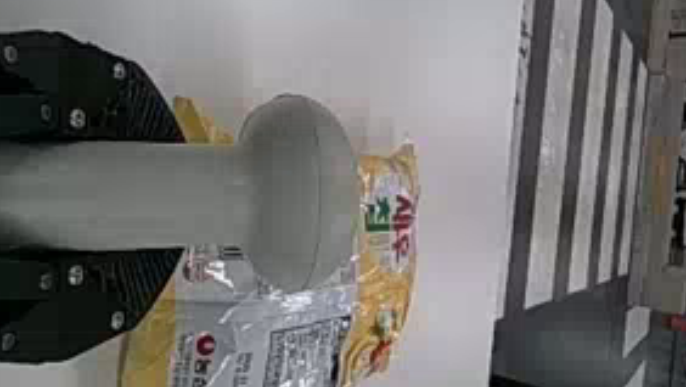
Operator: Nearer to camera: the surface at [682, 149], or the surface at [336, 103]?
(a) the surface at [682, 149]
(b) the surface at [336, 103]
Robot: (b)
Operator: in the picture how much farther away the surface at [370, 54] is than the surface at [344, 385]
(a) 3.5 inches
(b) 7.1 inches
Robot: (a)
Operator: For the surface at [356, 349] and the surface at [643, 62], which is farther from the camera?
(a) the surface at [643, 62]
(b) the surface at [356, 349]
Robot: (a)
